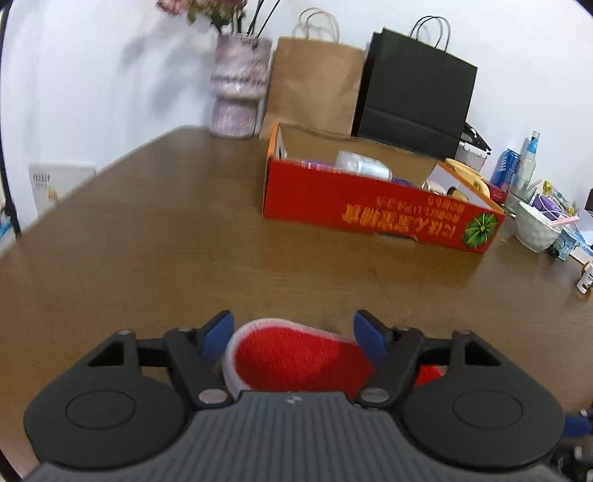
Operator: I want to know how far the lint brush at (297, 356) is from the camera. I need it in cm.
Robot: 13.7 centimeters
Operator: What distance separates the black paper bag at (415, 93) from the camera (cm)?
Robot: 50.3 centimeters
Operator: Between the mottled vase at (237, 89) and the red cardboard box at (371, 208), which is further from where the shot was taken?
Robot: The mottled vase
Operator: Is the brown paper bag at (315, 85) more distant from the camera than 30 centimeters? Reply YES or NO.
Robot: YES
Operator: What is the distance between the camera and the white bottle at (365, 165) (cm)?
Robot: 41.1 centimeters
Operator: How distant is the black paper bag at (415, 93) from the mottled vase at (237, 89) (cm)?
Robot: 38.8 centimeters
